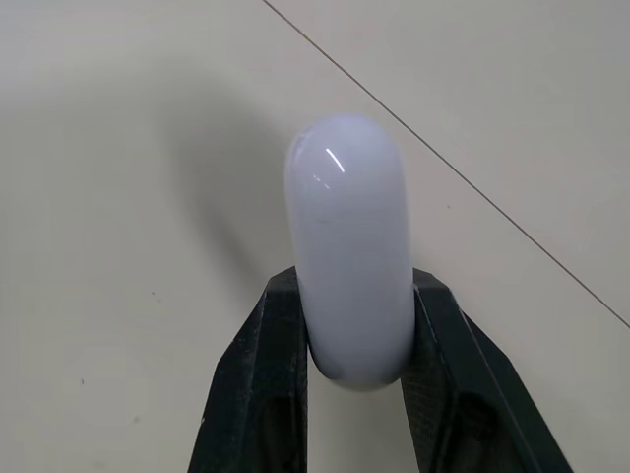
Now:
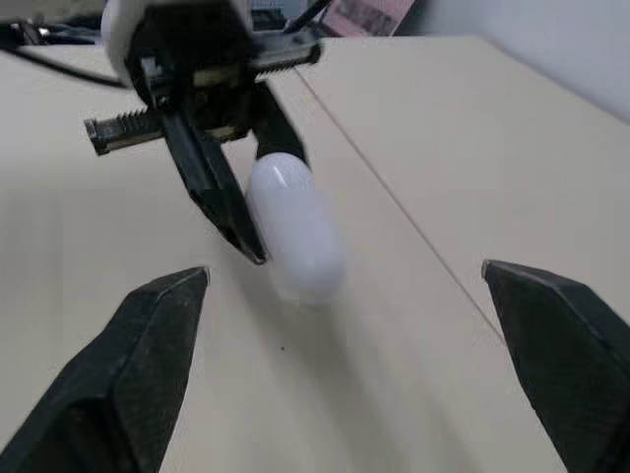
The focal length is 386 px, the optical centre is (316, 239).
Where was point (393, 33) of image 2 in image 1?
out of view
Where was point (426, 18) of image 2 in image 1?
out of view
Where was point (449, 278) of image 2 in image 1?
[454, 176]
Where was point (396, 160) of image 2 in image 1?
[372, 60]
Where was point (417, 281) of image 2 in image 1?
[418, 184]
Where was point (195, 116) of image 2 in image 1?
moved
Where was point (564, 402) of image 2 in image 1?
on the gripper
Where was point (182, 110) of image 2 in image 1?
moved
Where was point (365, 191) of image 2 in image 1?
[342, 98]
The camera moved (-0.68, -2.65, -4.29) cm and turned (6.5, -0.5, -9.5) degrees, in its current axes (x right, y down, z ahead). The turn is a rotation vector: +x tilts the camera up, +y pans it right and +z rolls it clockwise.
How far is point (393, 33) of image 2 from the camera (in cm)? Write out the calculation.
Match in image 1: out of view, so can't triangulate
Depth: about 89.0 cm
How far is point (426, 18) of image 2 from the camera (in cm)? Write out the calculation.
Match in image 1: out of view, so can't triangulate
Depth: about 86.2 cm
